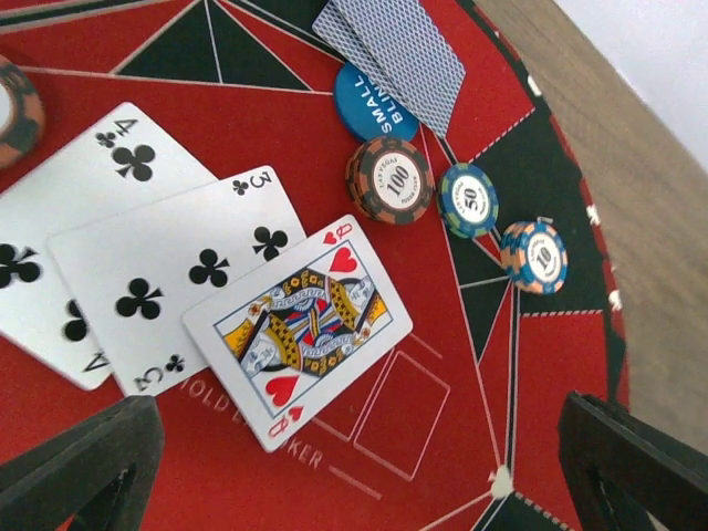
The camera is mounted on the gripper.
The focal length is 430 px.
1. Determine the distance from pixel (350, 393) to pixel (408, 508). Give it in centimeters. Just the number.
5.8
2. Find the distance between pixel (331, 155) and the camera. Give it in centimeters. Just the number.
19.9
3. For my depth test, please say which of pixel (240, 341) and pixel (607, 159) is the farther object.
pixel (607, 159)
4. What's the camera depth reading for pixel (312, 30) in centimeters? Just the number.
20.7
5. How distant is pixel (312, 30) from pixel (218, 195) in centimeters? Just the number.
10.0
